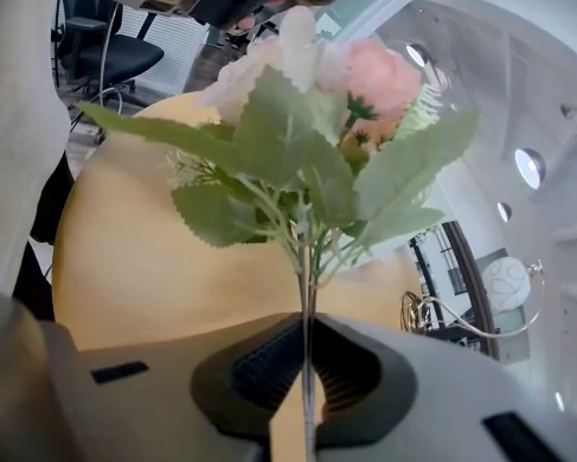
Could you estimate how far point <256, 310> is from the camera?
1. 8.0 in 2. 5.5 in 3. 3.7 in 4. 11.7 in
1

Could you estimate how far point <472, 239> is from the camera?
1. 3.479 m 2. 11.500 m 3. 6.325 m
1

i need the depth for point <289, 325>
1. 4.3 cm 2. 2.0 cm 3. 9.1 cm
3

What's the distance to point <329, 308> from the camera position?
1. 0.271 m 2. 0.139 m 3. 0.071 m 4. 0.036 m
1

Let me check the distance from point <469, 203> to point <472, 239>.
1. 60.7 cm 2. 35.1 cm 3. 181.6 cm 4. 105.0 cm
4

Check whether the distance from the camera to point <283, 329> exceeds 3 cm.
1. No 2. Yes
2

